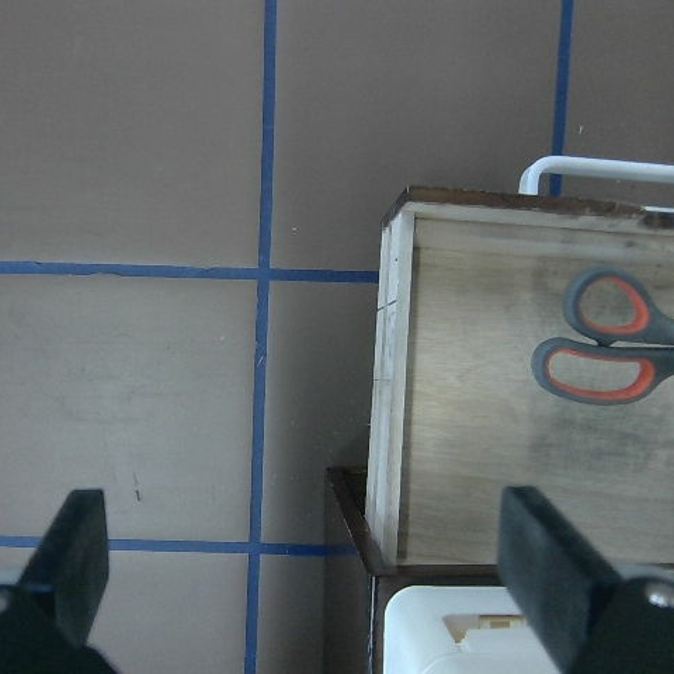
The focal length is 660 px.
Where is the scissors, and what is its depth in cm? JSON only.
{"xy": [648, 326], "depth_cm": 43.6}
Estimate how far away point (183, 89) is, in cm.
53.8
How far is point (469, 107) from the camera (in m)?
0.539
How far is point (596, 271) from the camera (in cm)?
44.5
